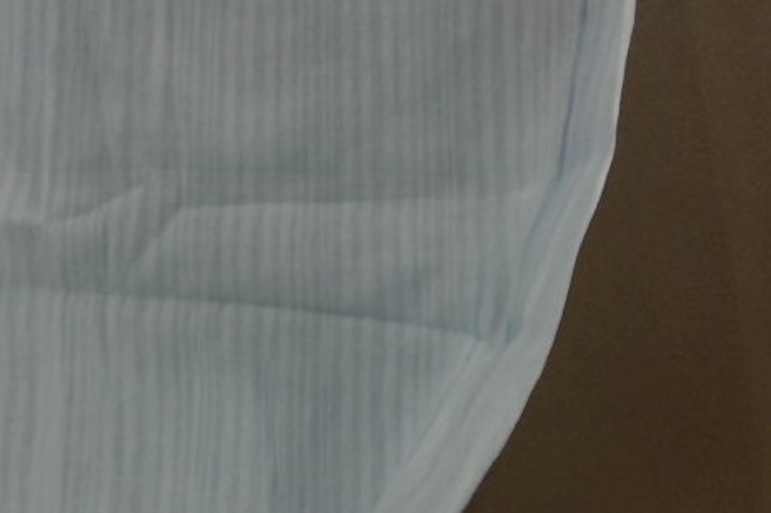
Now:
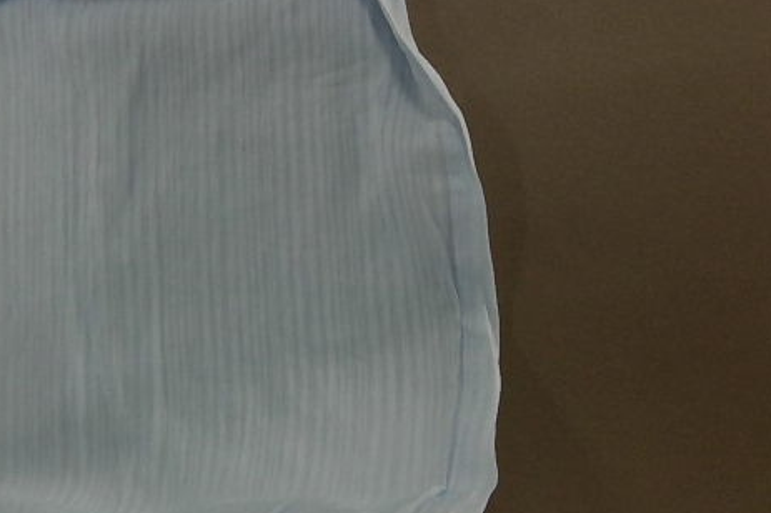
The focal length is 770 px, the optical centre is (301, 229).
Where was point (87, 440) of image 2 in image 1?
[53, 77]
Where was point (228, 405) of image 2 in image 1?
[254, 42]
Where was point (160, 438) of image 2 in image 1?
[155, 80]
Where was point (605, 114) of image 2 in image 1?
out of view
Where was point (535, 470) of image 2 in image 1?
[662, 145]
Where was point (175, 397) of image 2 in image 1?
[182, 27]
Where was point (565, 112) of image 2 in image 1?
out of view
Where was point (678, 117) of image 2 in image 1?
out of view
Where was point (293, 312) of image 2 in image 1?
out of view
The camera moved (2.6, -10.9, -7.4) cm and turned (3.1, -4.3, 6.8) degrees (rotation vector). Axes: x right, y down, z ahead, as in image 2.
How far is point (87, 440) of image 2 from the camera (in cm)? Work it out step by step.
Match in image 1: (53, 77)
Lens distortion: small
Corrected for the turn = (53, 77) rotated by (-3.1, 4.3, -6.8) degrees = (104, 149)
Parallax in y = 149 - 440 = -291 px
Pixels from centre = 149 - 229 = -80 px
Depth = (focal length * move down - pixels from centre * move ahead) / parallax = (770 * (-10.9) - (-80) * (-7.4)) / (-291) = (-8393 - 592) / (-291) = -8985 / (-291) = 30.9 cm
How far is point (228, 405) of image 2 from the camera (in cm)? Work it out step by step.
Match in image 1: (254, 42)
Lens distortion: small
Corrected for the turn = (254, 42) rotated by (-3.1, 4.3, -6.8) degrees = (293, 89)
Parallax in y = 89 - 405 = -316 px
Pixels from centre = 89 - 229 = -140 px
Depth = (focal length * move down - pixels from centre * move ahead) / parallax = (770 * (-10.9) - (-140) * (-7.4)) / (-316) = (-8393 - 1036) / (-316) = -9429 / (-316) = 29.8 cm
